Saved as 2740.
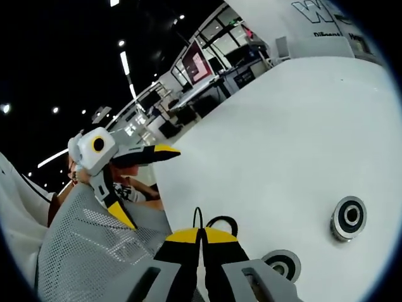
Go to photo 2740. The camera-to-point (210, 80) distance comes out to 0.60 meters.
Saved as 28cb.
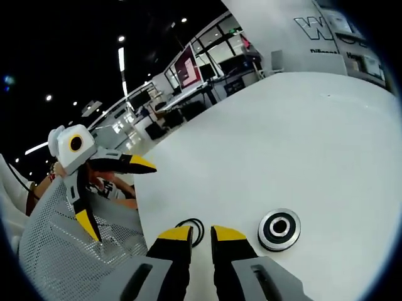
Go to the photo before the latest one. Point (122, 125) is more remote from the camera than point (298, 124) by 4.54 meters.
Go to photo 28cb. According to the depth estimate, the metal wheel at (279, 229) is 0.09 meters from the camera.
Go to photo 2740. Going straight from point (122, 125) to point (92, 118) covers 1.46 meters.
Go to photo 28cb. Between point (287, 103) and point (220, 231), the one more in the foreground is point (220, 231).
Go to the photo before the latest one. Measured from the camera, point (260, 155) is 0.20 meters away.
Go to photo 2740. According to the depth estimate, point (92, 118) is 3.41 meters from the camera.
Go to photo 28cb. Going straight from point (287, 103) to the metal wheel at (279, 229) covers 0.36 meters.
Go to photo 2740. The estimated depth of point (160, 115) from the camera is 3.62 meters.
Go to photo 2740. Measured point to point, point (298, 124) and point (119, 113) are 5.80 meters apart.
